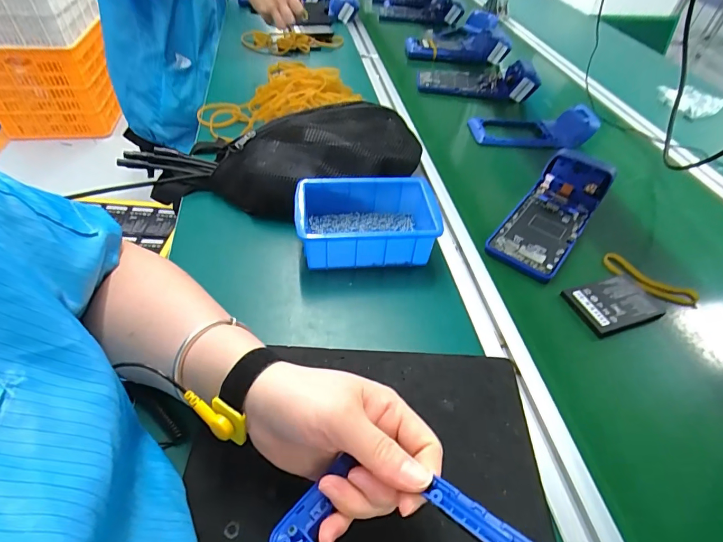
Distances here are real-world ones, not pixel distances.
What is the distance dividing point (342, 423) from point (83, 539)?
0.381 ft

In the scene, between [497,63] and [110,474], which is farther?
[497,63]

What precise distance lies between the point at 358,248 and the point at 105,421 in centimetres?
26.2

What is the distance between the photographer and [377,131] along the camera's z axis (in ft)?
1.702

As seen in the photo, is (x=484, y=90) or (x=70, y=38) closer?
(x=484, y=90)

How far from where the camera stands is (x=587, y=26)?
4.136ft

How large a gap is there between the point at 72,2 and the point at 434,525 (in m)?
1.960

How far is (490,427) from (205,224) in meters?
0.368

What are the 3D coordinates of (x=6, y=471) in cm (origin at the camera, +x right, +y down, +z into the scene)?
(-12.7, 7.2, 14.3)

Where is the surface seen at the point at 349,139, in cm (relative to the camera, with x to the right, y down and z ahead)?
(-1.5, -16.3, 49.2)

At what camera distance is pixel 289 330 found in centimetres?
36.9

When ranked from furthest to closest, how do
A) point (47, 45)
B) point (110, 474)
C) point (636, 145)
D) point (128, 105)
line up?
1. point (47, 45)
2. point (128, 105)
3. point (636, 145)
4. point (110, 474)

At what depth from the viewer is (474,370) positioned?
34.4cm

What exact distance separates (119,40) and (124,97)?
4.62 inches

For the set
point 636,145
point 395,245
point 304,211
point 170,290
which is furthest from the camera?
point 636,145

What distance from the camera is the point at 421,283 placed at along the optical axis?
1.380ft

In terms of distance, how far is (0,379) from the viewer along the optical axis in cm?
16.1

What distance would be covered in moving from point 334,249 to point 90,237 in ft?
0.658

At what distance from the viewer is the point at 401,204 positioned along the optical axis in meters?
0.474

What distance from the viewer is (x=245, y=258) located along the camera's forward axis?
0.436 metres

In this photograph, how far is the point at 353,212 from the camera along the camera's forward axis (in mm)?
479

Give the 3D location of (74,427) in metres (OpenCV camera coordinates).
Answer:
(-0.121, 0.066, 0.168)

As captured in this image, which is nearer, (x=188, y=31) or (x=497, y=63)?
(x=188, y=31)
